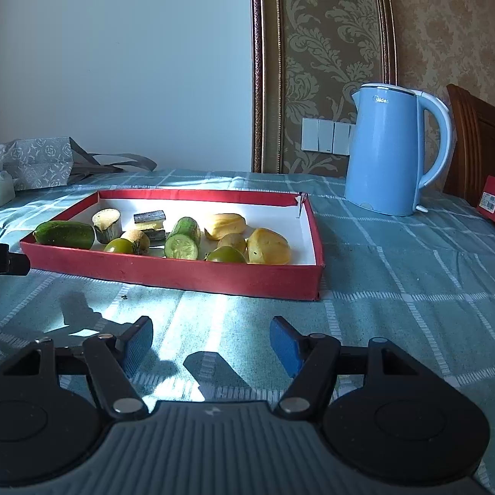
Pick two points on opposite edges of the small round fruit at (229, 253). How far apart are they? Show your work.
Real size ≈ 2.9 cm
Edges: (210, 252), (243, 255)
Size in pixels = sqrt((243 - 210)^2 + (255 - 252)^2) = 33 px
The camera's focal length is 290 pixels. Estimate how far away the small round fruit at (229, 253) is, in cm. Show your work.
Depth = focal length * real size / size in pixels = 290 * 2.9 / 33 = 25.5 cm
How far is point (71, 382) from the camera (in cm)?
14.1
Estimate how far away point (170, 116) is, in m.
0.756
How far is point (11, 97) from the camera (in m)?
0.790
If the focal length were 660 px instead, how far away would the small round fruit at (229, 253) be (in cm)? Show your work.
Depth = focal length * real size / size in pixels = 660 * 2.9 / 33 = 58.0 cm
